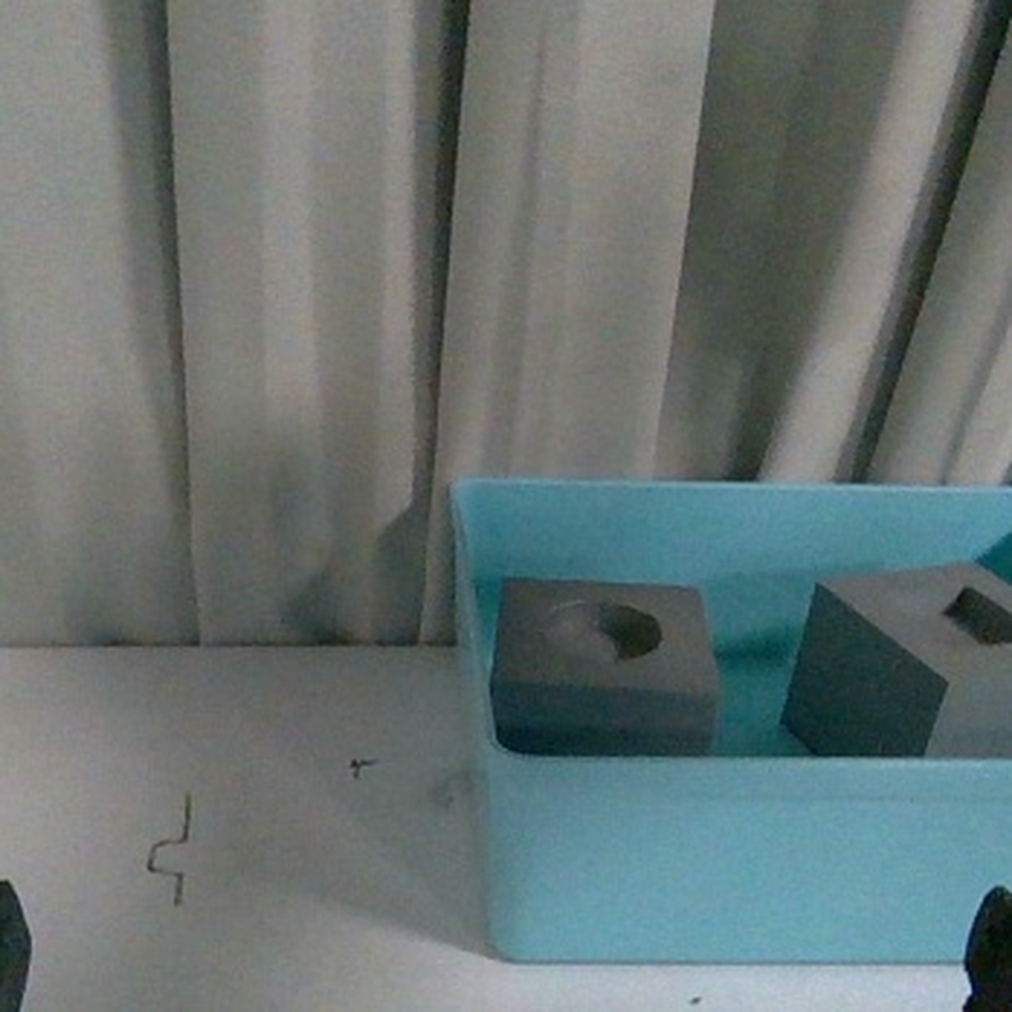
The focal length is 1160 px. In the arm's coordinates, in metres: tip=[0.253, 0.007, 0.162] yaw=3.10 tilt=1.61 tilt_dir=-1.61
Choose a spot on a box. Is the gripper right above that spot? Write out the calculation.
Box: at (833, 868)
Spot straight below the gripper: below the picture
Gap right in the picture: about 0.162 m
Gap up in the picture: about 0.245 m
Picture right, in the arm's axes = (cos(yaw), sin(yaw)) = (cos(3.10), sin(3.10)) = (-0.999, 0.042)
Picture up, in the arm's axes = (-sin(yaw), cos(yaw)) = (-0.042, -0.999)
Move = gap right * picture right + gap up * picture up = 0.162 * (-0.999, 0.042) + 0.245 * (-0.042, -0.999) = (-0.172, -0.238) m
New position = tip + move = (0.253, 0.007) + (-0.172, -0.238) = (0.081, -0.231) m
Length of the move = sqrt((-0.172)^2 + (-0.238)^2) = 0.294 m
Lined up (within 0.02 m)? 0.294 >= 0.02, so no
